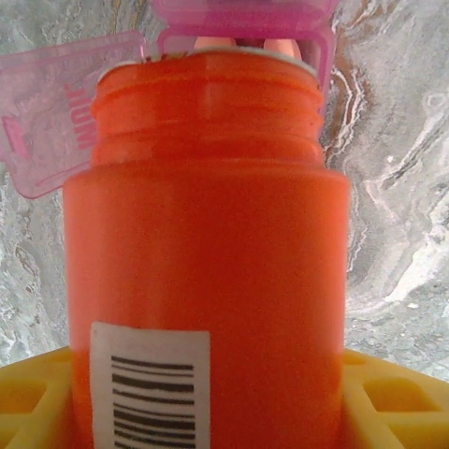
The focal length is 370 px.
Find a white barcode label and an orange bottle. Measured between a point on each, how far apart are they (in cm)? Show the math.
White barcode label: pixel (149, 374), depth ≈ 5.6 cm
Orange bottle: pixel (207, 212), depth ≈ 5.4 cm
Gap in the image plane ≈ 2.6 cm
Depth gap = 5.6 - 5.4 = 0.2 cm
Distance = sqrt(gap in the image plane^2 + depth gap^2) = sqrt(2.6^2 + 0.2^2) = 2.6 cm
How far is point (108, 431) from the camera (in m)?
0.06
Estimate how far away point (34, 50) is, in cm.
12.8
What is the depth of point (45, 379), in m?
0.07
